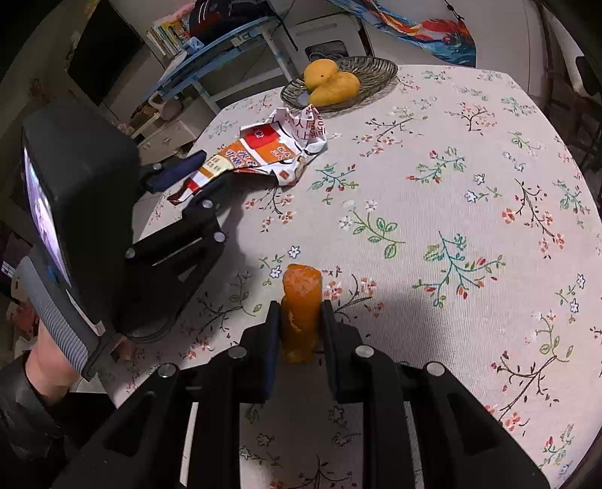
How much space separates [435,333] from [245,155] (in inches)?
7.33

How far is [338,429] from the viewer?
92mm

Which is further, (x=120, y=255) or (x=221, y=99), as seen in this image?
(x=221, y=99)

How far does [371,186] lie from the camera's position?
0.504 ft

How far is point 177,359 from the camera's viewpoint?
0.151m

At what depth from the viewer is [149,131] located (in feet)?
4.330

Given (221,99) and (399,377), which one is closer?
(399,377)

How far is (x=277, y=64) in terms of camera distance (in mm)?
937

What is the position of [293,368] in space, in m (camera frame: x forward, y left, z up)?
(0.118, 0.004, -0.065)

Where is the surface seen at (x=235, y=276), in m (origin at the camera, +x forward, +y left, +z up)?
(0.165, 0.049, -0.018)

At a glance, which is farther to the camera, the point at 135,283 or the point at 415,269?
the point at 415,269

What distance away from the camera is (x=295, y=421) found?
10.2 cm

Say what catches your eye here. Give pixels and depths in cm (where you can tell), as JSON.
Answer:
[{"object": "orange peel", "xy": [301, 301], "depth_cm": 10.7}, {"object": "wire basket", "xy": [376, 72]}, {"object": "blue desk", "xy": [226, 41]}]

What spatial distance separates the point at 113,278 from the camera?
0.212 feet

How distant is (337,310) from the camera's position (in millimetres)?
125

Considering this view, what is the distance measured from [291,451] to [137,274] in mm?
122

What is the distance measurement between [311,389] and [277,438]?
3.8cm

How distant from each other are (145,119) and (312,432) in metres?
1.981
